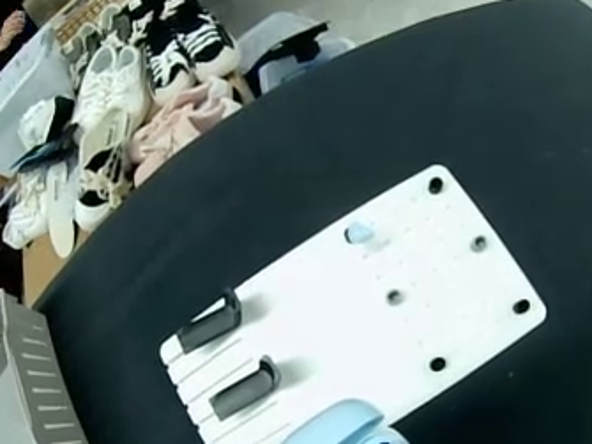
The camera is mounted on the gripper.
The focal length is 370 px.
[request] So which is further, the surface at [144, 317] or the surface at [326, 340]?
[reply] The surface at [144, 317]
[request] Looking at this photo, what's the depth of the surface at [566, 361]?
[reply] About 223 millimetres
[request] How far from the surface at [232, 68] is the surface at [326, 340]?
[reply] About 671 millimetres
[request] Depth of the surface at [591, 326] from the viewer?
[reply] About 226 millimetres
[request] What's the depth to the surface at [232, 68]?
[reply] About 762 millimetres
